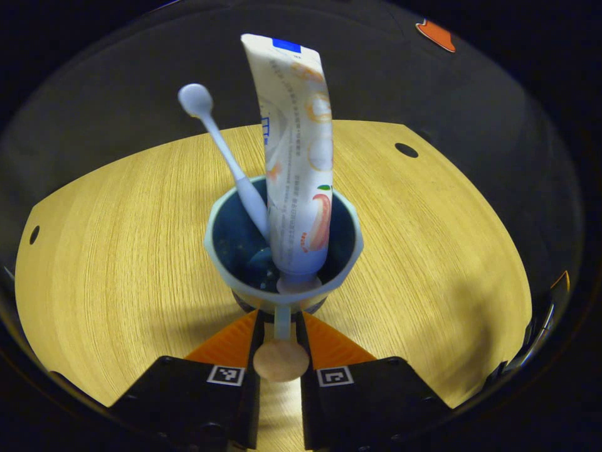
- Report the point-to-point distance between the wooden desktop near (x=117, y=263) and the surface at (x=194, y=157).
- About 0.222 m.
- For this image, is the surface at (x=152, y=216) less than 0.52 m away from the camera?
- Yes
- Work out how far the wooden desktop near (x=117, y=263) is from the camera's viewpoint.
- Somewhere near 0.166 m.
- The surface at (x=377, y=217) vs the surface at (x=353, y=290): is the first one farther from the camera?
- Yes
